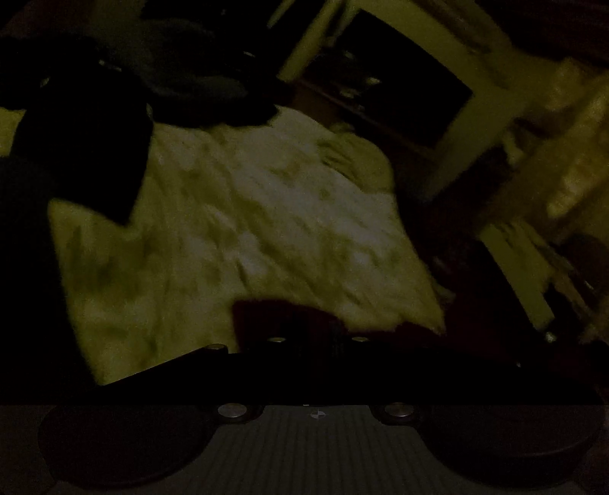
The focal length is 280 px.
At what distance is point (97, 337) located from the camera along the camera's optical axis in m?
0.190

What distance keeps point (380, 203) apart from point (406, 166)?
4.823 feet

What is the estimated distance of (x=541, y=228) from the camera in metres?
1.238

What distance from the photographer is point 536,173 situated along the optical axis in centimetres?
141.6

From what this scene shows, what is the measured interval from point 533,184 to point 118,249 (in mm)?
2051

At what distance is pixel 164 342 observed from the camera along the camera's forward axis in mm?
256

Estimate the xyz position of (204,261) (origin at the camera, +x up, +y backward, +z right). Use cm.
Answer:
(-0.3, -37.3, -15.4)

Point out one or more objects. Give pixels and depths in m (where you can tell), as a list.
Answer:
- pale quilted bed (247, 228): 0.473 m
- dark red garment (289, 320)

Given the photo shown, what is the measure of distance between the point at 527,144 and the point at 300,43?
72.57 inches

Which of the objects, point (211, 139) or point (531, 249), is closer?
point (211, 139)

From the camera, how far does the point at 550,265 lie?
935 millimetres

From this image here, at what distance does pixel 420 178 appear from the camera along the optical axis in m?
2.137

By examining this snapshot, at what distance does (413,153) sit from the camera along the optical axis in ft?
6.638

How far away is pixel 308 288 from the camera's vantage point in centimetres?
45.5

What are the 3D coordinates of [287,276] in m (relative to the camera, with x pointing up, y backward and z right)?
(-0.026, -0.440, -0.045)

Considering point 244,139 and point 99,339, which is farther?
point 244,139

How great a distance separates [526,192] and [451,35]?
149.8 centimetres

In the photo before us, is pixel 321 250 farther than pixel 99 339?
Yes
